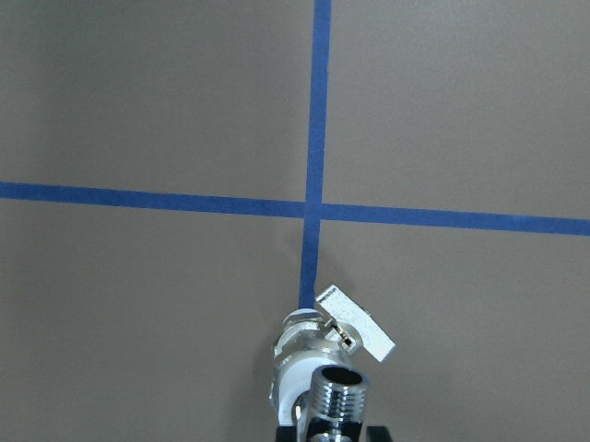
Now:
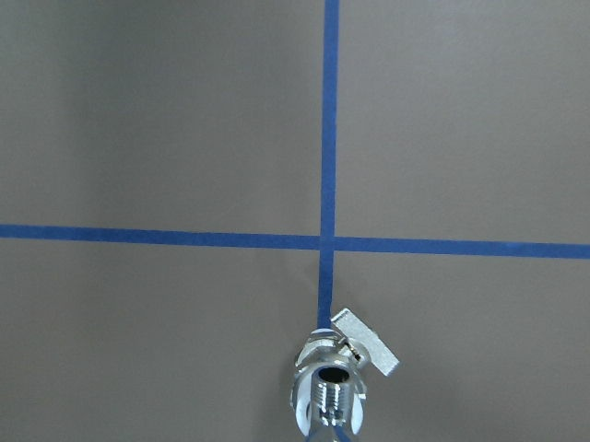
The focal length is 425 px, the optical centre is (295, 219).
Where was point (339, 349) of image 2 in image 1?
[326, 333]
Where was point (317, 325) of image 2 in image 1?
[299, 305]
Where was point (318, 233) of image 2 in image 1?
[303, 199]
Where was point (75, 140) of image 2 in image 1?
[11, 76]
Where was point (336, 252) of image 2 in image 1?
[322, 222]
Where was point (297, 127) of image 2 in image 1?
[282, 72]
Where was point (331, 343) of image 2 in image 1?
[315, 326]
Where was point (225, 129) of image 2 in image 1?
[196, 71]
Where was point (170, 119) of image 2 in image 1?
[129, 55]
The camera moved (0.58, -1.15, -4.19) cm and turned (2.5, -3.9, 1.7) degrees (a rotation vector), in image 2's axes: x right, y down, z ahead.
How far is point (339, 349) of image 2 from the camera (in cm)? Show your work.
Match in image 1: (326, 333)
Lens distortion: small
With the camera's turn undone = (326, 333) rotated by (-2.5, 3.9, -1.7) degrees = (360, 353)
Shift in x = 360 − 339 = 21 px
Pixels from centre = 360 − 295 = 65 px
Depth = (focal length × move right − pixels from centre × move ahead) ÷ shift = (425 × 0.58 − 65 × (-4.19)) ÷ 21 = (246.5 − (-272.35)) ÷ 21 = 518.85 ÷ 21 = 24.7 cm
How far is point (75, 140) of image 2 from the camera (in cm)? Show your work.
Match in image 1: (11, 76)
Lens distortion: small
With the camera's turn undone = (11, 76) rotated by (-2.5, 3.9, -1.7) degrees = (51, 109)
Shift in y = 109 − 140 = -31 px
Pixels from centre = 109 − 219 = -110 px
Depth = (focal length × move down − pixels from centre × move ahead) ÷ shift = (425 × (-1.15) − (-110) × (-4.19)) ÷ (-31) = (-488.75 − 460.9) ÷ (-31) = -949.65 ÷ (-31) = 30.6 cm
